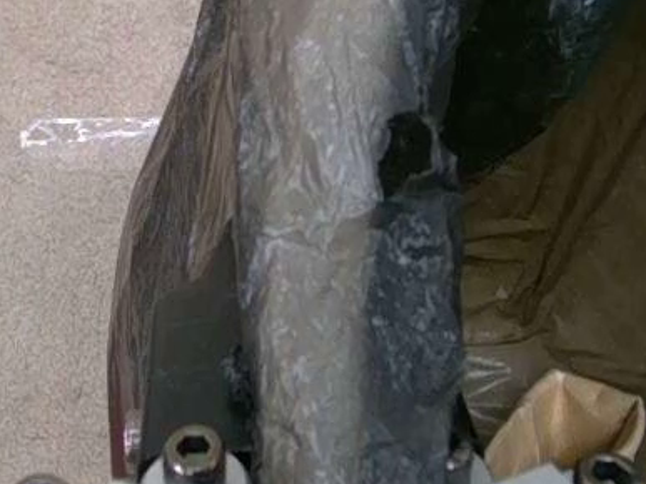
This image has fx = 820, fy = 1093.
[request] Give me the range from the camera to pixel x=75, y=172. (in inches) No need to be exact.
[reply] 24 inches
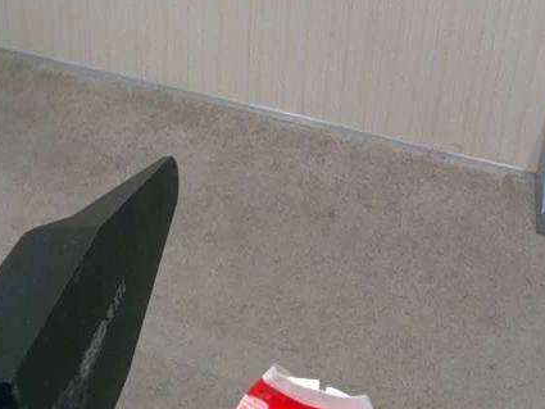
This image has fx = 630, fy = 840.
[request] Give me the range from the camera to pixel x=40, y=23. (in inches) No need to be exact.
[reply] 44 inches
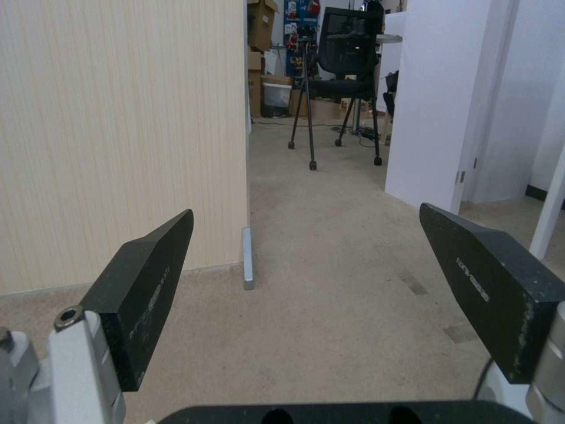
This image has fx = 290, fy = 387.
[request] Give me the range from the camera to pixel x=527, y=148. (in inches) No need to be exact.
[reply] 60 inches
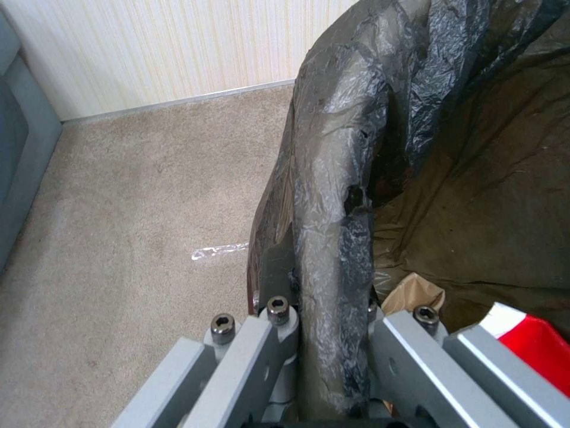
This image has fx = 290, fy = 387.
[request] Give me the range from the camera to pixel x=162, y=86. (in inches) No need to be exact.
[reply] 33 inches
